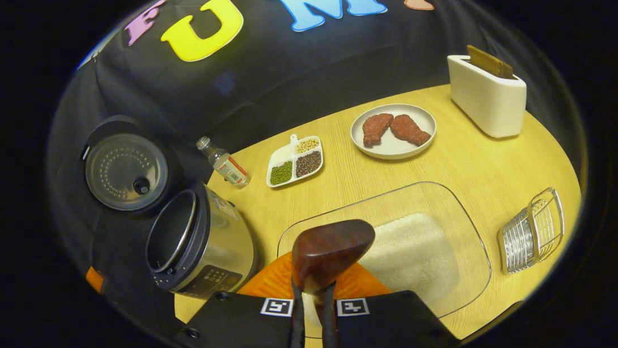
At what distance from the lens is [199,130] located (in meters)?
0.621

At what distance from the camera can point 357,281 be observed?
0.088m

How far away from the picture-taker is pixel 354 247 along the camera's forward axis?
6.8 cm

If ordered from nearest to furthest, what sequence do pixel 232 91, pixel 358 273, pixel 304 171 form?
pixel 358 273
pixel 304 171
pixel 232 91

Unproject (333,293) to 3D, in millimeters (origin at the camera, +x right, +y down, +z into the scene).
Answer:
(12, 73, 77)

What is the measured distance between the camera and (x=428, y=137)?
0.315 meters

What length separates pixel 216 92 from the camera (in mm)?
527

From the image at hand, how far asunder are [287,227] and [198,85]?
2.028ft

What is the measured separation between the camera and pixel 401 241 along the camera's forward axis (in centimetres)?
21.5

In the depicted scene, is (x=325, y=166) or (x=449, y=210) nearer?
(x=449, y=210)

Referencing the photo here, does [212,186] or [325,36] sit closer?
[325,36]

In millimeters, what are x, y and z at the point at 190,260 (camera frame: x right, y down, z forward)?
(-158, 130, 175)

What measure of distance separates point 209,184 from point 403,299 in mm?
730

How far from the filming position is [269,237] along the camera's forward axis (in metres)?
0.341

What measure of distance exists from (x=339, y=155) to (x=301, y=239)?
14.37 inches

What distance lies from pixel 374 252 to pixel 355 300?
182 mm

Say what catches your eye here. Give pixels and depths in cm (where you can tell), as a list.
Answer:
- wooden spoon [330, 249]: 6.9 cm
- white chopstick holder [486, 103]
- small bottle [223, 162]: 43.7 cm
- plate [393, 131]: 37.9 cm
- wire rack [532, 229]
- clear glass tray [459, 216]

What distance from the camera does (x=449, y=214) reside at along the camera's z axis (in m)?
0.210
